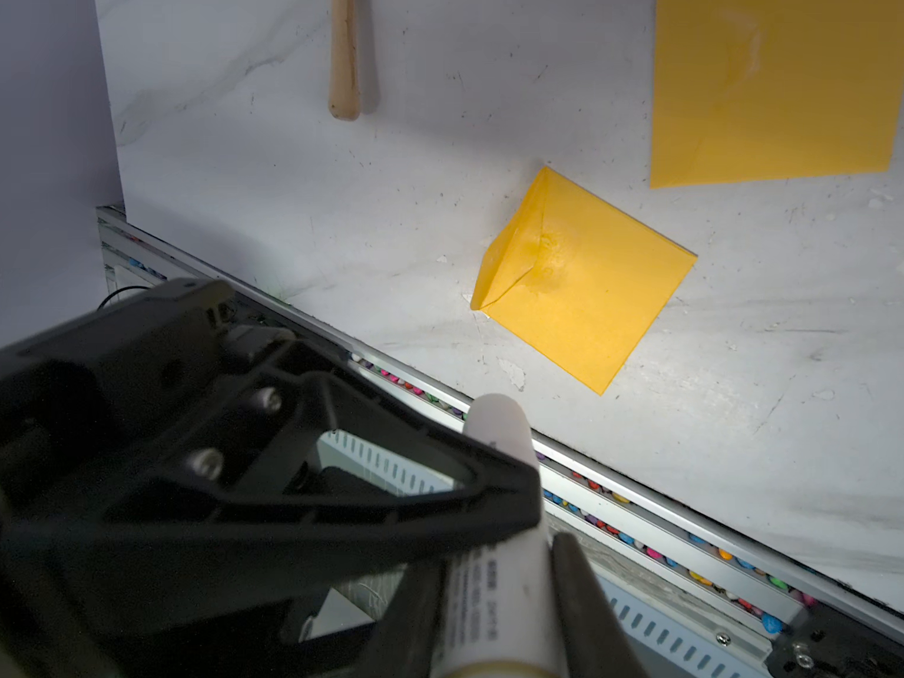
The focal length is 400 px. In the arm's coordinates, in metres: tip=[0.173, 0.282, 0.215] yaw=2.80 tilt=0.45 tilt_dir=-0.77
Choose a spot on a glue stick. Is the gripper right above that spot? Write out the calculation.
Glue stick: at (499, 646)
Going straight down, the gripper lands at: (616, 329)
Offset right in the image: about 0.011 m, after correcting for the viewing angle (in raw pixels, the point is left of the landing spot)
Offset up in the image: about 0.013 m, after correcting for the viewing angle (in raw pixels, the point is below the landing spot)
Image right, in the arm's axes = (cos(yaw), sin(yaw)) = (cos(2.80), sin(2.80)) = (-0.942, 0.335)
Image up, in the arm's axes = (-sin(yaw), cos(yaw)) = (-0.335, -0.942)
Move = offset right * image right + offset up * image up = 0.011 * (-0.942, 0.335) + 0.013 * (-0.335, -0.942) = (-0.015, -0.009) m
Target = tip + move = (0.173, 0.282) + (-0.015, -0.009) = (0.158, 0.273) m
Length of the move = sqrt((-0.015)^2 + (-0.009)^2) = 0.017 m
Lined up (within 0.02 m)? 0.017 < 0.02, so yes
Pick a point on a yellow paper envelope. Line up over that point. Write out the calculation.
Yellow paper envelope: at (778, 65)
Going straight down, the gripper lands at: (616, 329)
Offset right in the image: about 0.068 m
Offset up in the image: about 0.140 m
Image right, in the arm's axes = (cos(yaw), sin(yaw)) = (cos(2.80), sin(2.80)) = (-0.942, 0.335)
Image up, in the arm's axes = (-sin(yaw), cos(yaw)) = (-0.335, -0.942)
Move = offset right * image right + offset up * image up = 0.068 * (-0.942, 0.335) + 0.140 * (-0.335, -0.942) = (-0.111, -0.109) m
Target = tip + move = (0.173, 0.282) + (-0.111, -0.109) = (0.062, 0.173) m
Length of the move = sqrt((-0.111)^2 + (-0.109)^2) = 0.156 m
Lined up before moving (within 0.02 m)? 0.156 >= 0.02, so no
